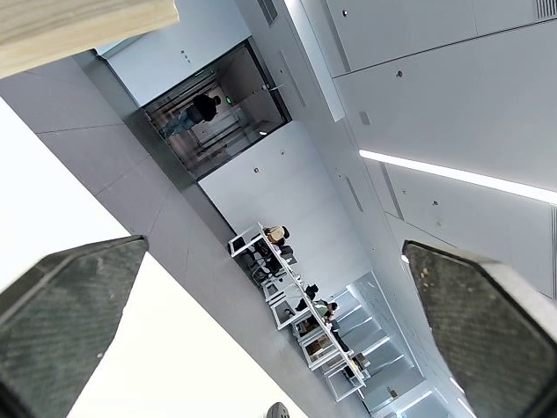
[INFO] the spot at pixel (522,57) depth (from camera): 1.48 meters
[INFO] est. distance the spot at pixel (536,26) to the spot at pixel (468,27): 0.38 meters
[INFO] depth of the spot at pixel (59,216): 0.32 meters
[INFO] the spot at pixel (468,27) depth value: 1.66 meters
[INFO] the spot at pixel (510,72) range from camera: 1.57 meters
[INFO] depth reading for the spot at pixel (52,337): 0.05 meters
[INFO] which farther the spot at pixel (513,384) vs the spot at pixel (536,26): The spot at pixel (536,26)
